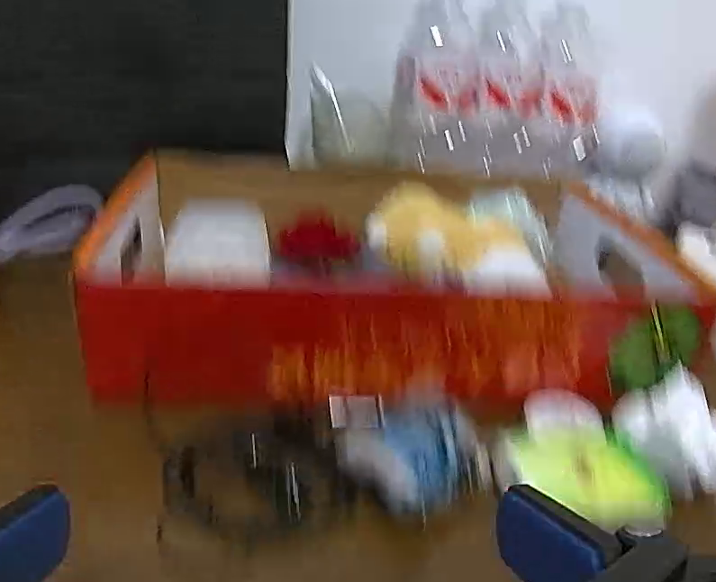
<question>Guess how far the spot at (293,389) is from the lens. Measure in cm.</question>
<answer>Roughly 30.6 cm from the viewpoint.</answer>
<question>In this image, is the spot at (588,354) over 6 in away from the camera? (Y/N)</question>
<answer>Y</answer>
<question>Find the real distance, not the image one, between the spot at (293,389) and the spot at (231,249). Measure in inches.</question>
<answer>Just about 5.2 in.</answer>
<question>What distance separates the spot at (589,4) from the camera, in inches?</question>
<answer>23.7 in from the camera.</answer>
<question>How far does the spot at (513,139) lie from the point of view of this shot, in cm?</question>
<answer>The spot at (513,139) sits about 60.0 cm away.</answer>
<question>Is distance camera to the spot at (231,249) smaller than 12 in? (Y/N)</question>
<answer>N</answer>
